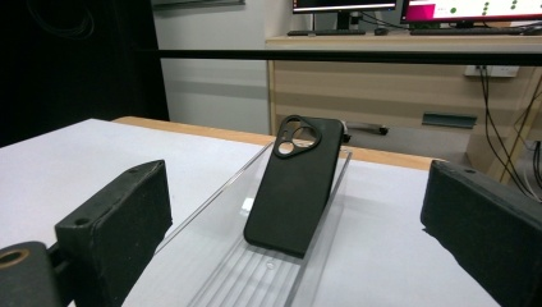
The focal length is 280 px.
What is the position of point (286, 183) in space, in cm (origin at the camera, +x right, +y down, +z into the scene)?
(1.8, 3.3, 30.0)

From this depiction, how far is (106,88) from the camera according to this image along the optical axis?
1.609m

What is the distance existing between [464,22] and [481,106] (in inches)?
20.84

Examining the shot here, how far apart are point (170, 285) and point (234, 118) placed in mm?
1584

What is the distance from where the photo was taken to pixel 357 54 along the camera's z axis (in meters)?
1.044

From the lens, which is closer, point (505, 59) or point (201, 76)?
point (505, 59)

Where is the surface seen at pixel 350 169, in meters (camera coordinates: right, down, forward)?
(0.123, 0.025, 0.424)

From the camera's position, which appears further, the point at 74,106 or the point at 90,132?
the point at 74,106

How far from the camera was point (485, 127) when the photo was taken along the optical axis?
1237mm

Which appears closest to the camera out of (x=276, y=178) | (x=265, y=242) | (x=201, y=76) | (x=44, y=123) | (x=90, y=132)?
(x=265, y=242)

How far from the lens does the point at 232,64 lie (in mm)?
1620

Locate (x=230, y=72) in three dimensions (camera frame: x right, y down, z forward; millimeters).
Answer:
(-233, -479, 1643)

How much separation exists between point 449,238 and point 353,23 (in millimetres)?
2051

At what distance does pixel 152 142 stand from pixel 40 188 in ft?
0.629

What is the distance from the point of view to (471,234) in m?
0.074

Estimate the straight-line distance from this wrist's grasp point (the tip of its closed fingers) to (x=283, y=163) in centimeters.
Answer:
20.2

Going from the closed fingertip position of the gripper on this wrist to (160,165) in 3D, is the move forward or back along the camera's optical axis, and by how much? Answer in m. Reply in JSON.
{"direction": "back", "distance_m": 0.024}

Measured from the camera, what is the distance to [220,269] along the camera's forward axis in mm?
257

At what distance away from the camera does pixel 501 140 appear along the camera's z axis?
1233 mm

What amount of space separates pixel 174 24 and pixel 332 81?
3.288 feet

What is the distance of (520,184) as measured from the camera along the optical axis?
129.9 cm

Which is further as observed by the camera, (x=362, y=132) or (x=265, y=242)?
(x=362, y=132)

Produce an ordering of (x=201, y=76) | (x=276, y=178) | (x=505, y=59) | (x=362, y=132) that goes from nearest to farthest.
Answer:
(x=276, y=178), (x=505, y=59), (x=201, y=76), (x=362, y=132)

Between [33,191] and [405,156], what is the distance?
1.956 ft

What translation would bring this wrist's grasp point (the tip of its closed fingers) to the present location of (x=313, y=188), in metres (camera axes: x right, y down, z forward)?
(0.037, 0.030, 0.178)

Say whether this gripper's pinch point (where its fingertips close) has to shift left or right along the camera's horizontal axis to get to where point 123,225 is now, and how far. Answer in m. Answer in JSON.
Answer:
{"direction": "left", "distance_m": 0.045}

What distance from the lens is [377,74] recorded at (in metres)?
1.339
